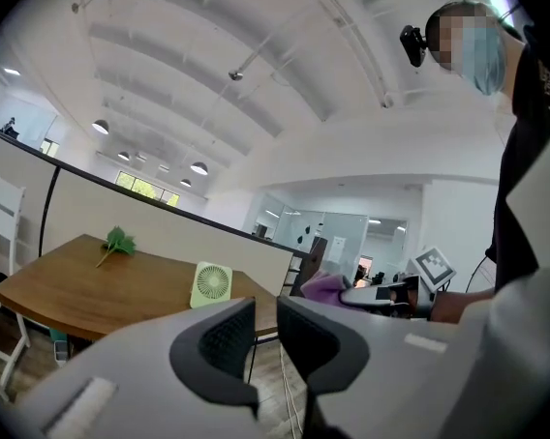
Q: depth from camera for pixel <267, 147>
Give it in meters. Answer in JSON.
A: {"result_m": 3.9}
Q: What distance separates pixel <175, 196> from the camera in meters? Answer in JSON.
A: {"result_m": 5.2}
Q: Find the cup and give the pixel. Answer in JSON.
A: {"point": null}
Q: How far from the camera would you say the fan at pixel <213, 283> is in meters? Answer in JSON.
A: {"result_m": 0.4}
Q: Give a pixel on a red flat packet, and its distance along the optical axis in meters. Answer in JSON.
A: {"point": null, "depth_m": null}
